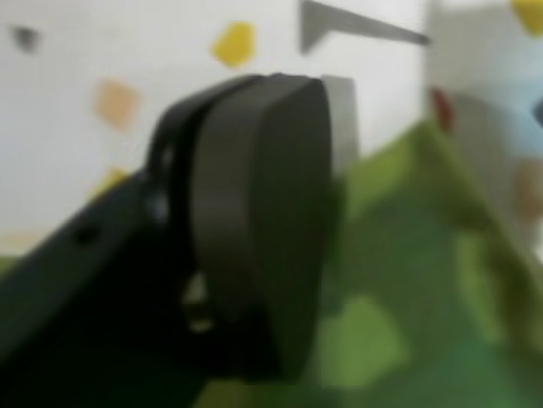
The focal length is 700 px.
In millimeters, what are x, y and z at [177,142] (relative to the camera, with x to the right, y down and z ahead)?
(-10, -7, 88)

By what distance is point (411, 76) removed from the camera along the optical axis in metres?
0.12

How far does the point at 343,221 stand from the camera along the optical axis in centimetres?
12.9

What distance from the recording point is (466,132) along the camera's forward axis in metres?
0.13

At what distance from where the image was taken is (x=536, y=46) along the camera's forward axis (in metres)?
0.12

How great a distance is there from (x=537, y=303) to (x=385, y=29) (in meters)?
0.06

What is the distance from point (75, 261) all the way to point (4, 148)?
3.03 inches

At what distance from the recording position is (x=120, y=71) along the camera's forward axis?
14.0 cm

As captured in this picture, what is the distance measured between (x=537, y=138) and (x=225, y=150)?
0.216ft

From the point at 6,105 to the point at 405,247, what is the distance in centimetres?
7.9

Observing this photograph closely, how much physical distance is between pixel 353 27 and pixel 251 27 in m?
0.02

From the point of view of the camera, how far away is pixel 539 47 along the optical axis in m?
0.12

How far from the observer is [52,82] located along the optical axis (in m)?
0.14

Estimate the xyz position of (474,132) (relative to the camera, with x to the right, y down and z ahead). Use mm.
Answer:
(37, -13, 126)

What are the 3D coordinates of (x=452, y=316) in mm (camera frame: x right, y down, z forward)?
(32, 20, 122)

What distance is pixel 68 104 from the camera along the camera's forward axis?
0.476 feet

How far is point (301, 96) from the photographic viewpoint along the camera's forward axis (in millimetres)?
99

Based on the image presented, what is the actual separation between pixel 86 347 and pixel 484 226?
76mm
